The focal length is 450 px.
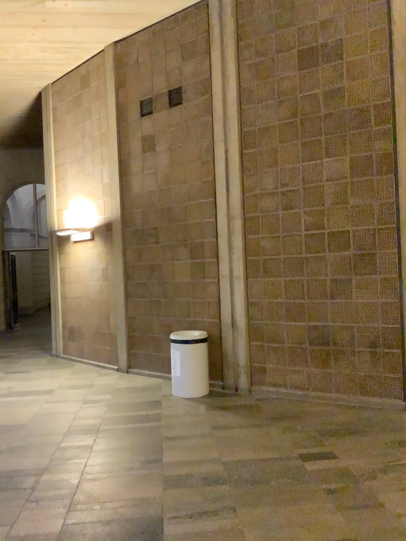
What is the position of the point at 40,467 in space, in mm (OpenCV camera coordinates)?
(-1230, 1539, 3430)

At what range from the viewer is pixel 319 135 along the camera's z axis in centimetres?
491

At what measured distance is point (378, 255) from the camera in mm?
4602

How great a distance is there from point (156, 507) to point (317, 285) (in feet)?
9.57

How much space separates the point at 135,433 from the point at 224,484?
1.24 metres

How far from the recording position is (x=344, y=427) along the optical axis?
4.07 meters

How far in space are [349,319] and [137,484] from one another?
9.04ft

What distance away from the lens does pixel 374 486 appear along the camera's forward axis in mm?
2982

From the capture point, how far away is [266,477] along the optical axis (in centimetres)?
316

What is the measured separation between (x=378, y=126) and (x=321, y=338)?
2.28 m

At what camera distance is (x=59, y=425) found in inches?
171

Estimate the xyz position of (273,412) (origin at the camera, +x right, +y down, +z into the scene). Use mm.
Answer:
(713, 1488, 4551)

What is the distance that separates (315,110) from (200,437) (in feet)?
11.8

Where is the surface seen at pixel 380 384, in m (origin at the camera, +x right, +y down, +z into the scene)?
(1.83, 1.23, 4.63)

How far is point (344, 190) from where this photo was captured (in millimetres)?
4758

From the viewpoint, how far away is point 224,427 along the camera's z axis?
164 inches

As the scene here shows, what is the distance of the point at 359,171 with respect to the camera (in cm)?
468
